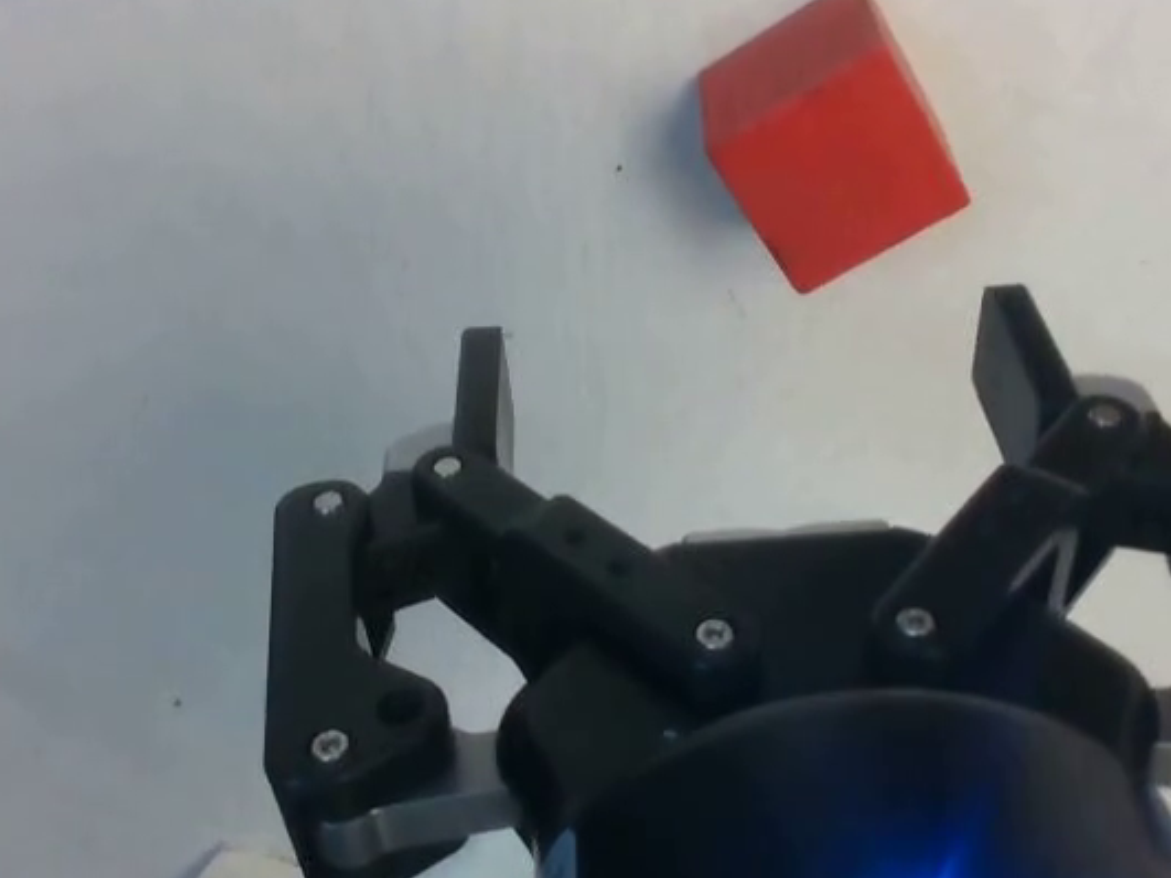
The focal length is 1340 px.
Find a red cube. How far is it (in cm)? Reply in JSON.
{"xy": [828, 148], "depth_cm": 32.8}
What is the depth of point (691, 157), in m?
0.385
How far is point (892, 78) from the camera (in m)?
0.316
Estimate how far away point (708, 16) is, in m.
0.360
